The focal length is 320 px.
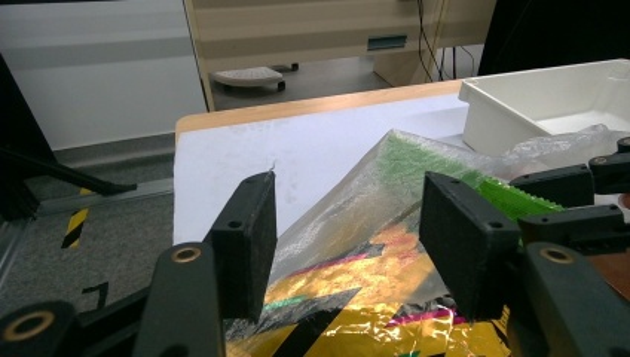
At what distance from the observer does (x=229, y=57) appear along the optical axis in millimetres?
1412

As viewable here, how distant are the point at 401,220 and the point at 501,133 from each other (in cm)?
28.3

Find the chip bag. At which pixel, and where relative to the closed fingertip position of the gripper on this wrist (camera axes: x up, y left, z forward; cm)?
[372,298], offset (-3.9, -1.2, 1.2)

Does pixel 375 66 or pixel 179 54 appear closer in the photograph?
pixel 179 54

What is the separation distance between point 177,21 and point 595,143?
1368 millimetres

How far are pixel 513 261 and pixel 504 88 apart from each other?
1.469ft

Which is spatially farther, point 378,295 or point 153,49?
point 153,49

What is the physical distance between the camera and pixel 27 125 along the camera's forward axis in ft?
3.406

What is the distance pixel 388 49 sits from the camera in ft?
5.306

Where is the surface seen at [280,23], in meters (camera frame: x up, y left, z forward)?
(0.670, 0.155, 1.387)

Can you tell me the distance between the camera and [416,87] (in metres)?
0.615

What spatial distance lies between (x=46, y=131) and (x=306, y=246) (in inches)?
63.58

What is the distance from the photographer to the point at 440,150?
0.205 m

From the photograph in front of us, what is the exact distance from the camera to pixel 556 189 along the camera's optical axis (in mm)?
185

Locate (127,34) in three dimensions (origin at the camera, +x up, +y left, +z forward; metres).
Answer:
(0.537, 0.707, 1.197)

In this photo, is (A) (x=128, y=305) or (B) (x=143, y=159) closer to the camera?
(A) (x=128, y=305)

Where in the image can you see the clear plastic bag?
(357, 195)

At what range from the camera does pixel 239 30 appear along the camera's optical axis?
4.444 feet

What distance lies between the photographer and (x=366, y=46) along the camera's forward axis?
1.574 m
